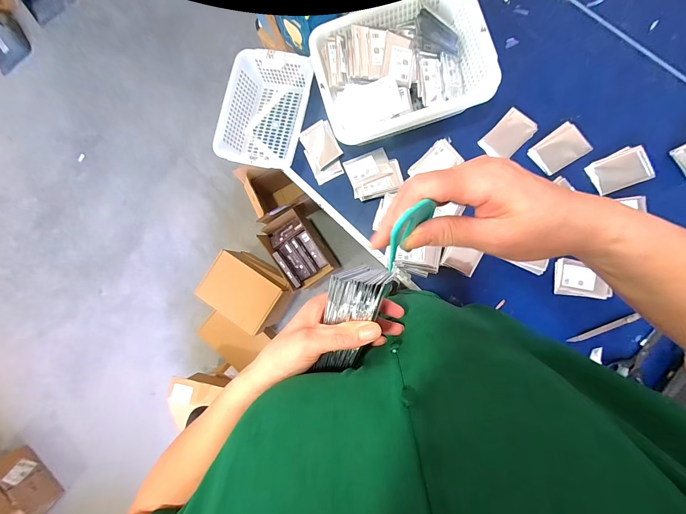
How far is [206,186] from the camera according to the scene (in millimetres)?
1660

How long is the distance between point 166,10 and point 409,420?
2.381 m

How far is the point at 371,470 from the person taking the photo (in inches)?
6.29

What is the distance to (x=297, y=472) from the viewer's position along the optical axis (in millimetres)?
168

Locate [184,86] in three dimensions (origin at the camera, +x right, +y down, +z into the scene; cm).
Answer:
(-93.2, -100.2, 171.2)

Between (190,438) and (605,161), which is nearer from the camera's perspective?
(190,438)

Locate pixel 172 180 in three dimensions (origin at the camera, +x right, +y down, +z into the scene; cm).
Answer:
(-97.4, -43.6, 166.0)

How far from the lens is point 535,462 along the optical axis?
0.155 meters

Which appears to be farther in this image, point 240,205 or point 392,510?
point 240,205

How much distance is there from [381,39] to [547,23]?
43.1 centimetres

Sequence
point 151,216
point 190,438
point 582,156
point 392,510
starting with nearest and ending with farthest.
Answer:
point 392,510 → point 190,438 → point 582,156 → point 151,216

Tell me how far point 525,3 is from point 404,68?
15.47 inches

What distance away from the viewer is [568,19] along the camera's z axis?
691 millimetres

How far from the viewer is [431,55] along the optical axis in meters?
0.629

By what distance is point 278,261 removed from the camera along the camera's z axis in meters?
1.221

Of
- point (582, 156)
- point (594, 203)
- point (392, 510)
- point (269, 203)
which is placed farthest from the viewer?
point (269, 203)

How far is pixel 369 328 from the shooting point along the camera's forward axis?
24.2 centimetres

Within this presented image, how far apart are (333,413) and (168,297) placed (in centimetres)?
177.4

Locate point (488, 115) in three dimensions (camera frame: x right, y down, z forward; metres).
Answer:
(0.352, -0.343, 0.705)

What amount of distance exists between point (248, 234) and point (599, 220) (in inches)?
62.94

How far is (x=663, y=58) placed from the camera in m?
0.673

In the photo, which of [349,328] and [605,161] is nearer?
[349,328]

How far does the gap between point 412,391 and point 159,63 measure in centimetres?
228.1
